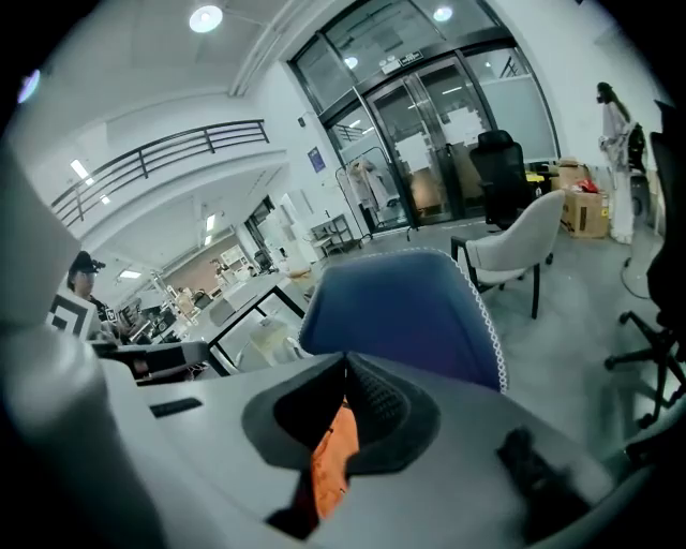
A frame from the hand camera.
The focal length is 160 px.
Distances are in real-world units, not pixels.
The distance from point (456,225) to point (297,194) is 3.21 m.
The distance from the camera to point (372,175) is 2.35 m.
The camera sees point (297,194) at a depth of 3.34 m.
